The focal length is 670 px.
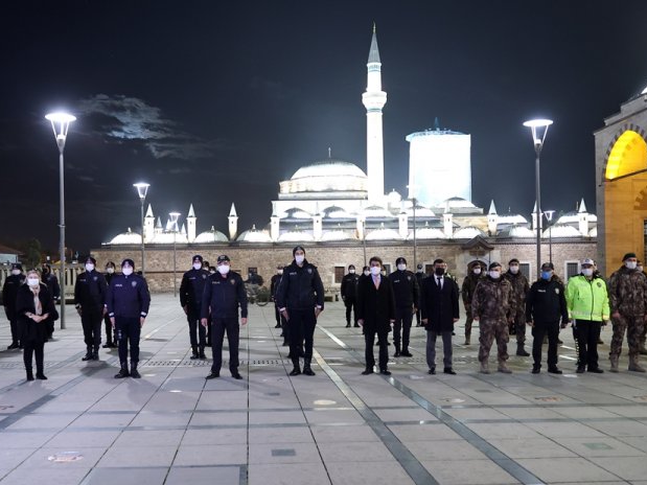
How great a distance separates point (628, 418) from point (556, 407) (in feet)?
2.40

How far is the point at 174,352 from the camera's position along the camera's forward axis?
11.8m

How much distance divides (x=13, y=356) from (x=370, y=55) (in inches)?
1880

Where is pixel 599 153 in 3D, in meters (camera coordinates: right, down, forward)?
(12.56, -4.06, 31.40)

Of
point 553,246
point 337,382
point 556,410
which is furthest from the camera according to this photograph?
point 553,246

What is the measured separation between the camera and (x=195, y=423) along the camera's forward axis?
239 inches

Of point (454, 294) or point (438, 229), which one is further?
point (438, 229)

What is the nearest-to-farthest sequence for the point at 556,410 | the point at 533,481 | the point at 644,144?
the point at 533,481, the point at 556,410, the point at 644,144

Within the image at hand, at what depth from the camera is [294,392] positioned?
774 centimetres

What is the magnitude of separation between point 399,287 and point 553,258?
42.1 meters

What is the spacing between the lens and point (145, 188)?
92.1ft

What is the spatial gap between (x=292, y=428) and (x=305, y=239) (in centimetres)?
4395

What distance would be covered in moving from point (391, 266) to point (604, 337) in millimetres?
34632

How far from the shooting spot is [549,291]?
949 centimetres

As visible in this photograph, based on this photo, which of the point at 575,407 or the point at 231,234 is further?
the point at 231,234

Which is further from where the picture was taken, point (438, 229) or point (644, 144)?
point (438, 229)

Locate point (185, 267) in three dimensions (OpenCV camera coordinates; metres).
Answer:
(-10.34, 1.84, 49.43)

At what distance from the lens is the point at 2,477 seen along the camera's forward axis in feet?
14.4

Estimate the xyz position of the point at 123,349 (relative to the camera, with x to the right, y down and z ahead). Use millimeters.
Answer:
(-2695, 1446, 8837)

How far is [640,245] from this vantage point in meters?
31.4

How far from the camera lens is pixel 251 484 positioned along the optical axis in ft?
14.1

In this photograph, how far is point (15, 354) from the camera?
11392 millimetres

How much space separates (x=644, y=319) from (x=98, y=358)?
8330 millimetres
